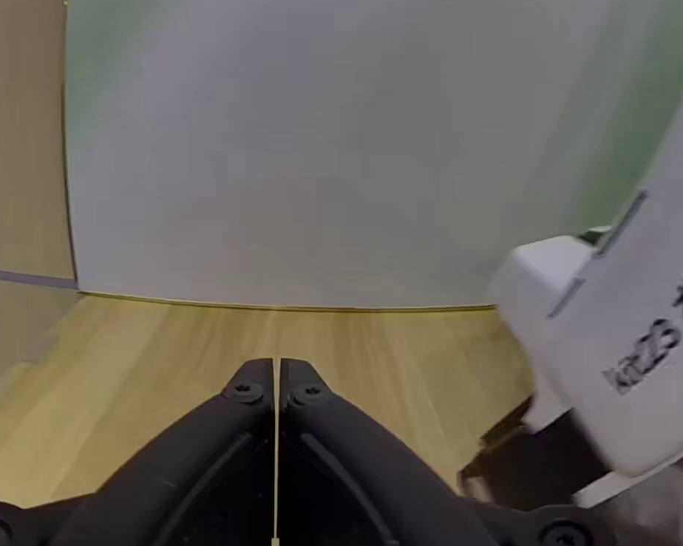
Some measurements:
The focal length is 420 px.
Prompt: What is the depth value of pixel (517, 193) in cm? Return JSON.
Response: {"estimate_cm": 52.0}

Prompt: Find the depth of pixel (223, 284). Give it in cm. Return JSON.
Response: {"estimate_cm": 54.0}

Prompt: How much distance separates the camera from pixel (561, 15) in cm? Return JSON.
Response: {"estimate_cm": 43.7}

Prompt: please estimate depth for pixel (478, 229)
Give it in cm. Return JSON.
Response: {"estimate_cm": 53.4}

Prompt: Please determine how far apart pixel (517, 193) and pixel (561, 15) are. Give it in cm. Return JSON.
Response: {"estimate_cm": 24.7}

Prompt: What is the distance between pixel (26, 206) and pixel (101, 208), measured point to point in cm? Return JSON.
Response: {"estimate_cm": 13.5}

